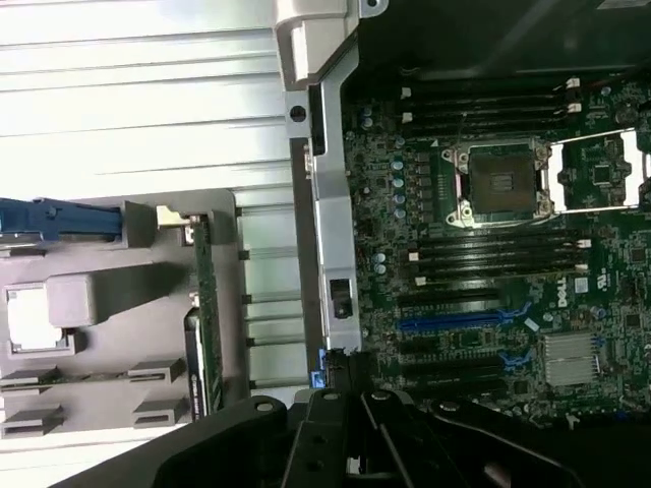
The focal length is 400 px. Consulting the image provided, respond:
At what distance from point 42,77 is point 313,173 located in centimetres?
31.1

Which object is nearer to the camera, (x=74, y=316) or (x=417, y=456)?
(x=417, y=456)

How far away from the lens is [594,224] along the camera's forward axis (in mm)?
351

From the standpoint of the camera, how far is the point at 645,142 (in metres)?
0.35

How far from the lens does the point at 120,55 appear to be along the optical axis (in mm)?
357

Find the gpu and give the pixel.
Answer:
(199, 341)

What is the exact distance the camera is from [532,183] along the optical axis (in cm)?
34.6

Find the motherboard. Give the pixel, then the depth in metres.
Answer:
(488, 264), 0.348 metres

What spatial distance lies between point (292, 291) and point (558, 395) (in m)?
0.26

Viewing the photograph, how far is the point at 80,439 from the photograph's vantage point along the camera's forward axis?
1.193 ft

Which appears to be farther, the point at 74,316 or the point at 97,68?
the point at 97,68

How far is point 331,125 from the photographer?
0.21 metres

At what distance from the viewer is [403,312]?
0.35m

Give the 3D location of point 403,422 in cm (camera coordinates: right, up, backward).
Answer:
(1.8, -4.1, -9.3)

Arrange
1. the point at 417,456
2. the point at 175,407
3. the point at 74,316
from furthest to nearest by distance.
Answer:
the point at 175,407 → the point at 74,316 → the point at 417,456

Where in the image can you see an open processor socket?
(499,181)

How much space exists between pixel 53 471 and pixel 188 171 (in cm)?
30.3

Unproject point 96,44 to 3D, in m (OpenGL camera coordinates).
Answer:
(-0.206, 0.185, -0.357)

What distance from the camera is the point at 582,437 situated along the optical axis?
34.4 centimetres

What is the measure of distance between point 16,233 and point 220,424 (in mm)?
188
